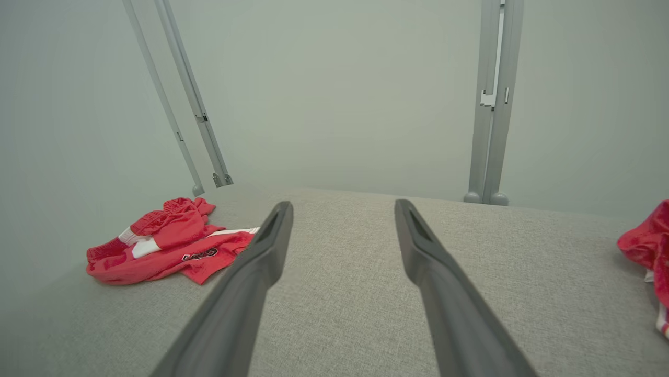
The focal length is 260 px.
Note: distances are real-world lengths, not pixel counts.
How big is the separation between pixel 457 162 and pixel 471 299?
2.259ft

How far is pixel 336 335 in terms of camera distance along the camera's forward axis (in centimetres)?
24.2

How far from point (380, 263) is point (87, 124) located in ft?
2.992

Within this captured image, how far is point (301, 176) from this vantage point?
3.177 feet

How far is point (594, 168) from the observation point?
55.3cm

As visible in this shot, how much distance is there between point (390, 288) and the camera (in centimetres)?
27.8

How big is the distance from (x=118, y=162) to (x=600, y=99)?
49.99 inches

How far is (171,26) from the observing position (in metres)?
0.887

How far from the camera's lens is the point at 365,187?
2.793 ft

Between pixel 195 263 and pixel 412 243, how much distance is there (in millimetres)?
349

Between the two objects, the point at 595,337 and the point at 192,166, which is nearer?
the point at 595,337

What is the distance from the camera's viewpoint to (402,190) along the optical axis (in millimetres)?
795

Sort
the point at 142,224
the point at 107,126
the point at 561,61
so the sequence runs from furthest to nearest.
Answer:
the point at 107,126 → the point at 561,61 → the point at 142,224

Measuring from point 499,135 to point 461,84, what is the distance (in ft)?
0.504

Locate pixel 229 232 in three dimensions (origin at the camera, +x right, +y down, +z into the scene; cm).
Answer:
(-16.5, 7.1, 40.6)

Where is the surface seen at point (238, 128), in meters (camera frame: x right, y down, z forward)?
(-0.377, -0.234, 1.011)

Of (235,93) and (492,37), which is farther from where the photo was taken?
(235,93)

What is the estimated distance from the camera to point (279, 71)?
0.819 m

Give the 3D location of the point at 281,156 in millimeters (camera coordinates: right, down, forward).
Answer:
(-199, -117, 970)

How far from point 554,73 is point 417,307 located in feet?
1.921

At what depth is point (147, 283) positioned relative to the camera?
1.174 feet

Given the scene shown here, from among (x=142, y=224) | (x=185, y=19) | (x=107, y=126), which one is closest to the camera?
(x=142, y=224)

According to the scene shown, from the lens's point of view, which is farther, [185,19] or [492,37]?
[185,19]
